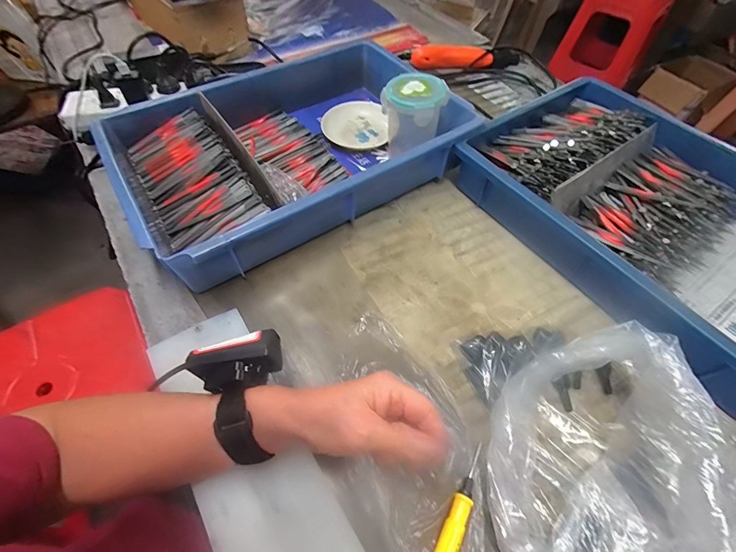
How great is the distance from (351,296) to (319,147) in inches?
9.29

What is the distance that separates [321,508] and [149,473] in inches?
5.11

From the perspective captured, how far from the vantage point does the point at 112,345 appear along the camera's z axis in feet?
1.783

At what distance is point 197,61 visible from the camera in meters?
0.580

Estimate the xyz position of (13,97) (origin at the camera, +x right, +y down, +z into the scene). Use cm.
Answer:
(-80.9, -40.7, 79.8)

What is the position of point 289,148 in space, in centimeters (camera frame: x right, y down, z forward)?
(-11.2, -18.2, 49.9)

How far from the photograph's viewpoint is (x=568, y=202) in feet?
1.346

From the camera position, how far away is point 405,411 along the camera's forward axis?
0.251m

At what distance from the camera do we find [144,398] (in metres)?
0.276

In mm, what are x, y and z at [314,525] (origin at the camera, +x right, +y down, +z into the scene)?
(-42, 193, 271)

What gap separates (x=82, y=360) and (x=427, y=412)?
1.834 feet

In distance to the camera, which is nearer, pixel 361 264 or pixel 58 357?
pixel 361 264

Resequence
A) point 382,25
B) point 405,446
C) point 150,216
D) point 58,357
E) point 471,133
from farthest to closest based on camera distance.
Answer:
point 382,25
point 58,357
point 471,133
point 150,216
point 405,446

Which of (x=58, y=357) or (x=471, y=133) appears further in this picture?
(x=58, y=357)

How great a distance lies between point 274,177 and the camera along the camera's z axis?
0.429 m

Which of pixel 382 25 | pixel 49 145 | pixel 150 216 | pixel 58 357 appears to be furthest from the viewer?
pixel 49 145

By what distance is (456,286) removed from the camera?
0.413 metres

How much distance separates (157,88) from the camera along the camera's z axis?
571 millimetres

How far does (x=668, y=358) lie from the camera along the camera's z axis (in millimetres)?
268

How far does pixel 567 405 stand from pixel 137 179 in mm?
547

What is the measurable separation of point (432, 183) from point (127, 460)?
1.499 feet

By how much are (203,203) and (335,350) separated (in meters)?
0.219

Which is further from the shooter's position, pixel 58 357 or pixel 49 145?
pixel 49 145
